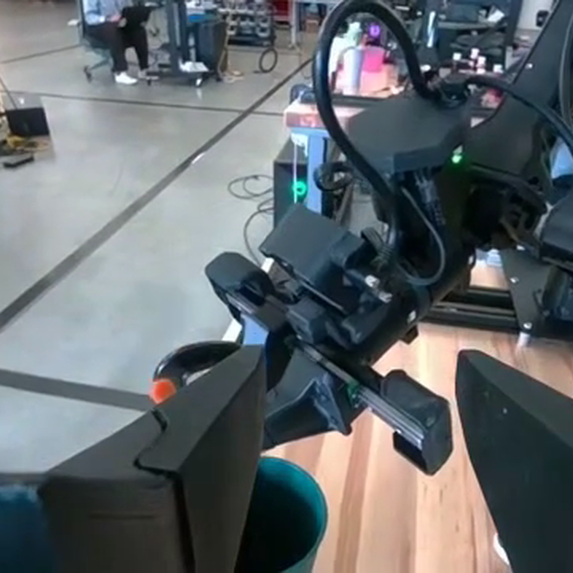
The lateral shift required before the jaws line up with the teal cup @ column 287, row 518 is 3 cm to the left.
Moving straight along its axis, the tool tip reaches the level of the teal cup @ column 287, row 518 after 17 cm.
In the gripper's frame, the teal cup @ column 287, row 518 sits relative to its pointing line, up or down, at 20 cm down.
